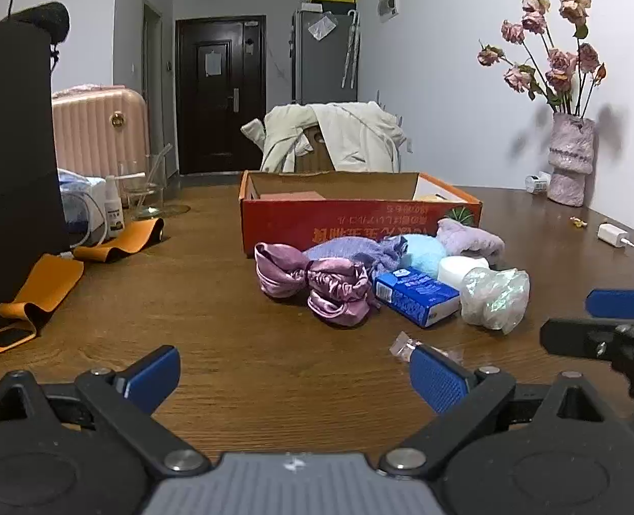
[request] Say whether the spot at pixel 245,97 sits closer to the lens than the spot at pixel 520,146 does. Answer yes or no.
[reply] No
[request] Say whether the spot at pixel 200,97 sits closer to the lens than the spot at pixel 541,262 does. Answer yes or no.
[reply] No
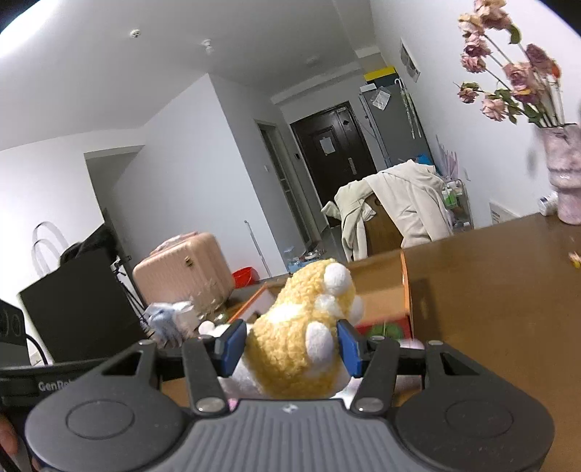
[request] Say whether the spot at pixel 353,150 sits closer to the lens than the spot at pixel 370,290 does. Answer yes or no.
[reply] No
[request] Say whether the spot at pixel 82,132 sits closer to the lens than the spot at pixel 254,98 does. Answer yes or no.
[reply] Yes
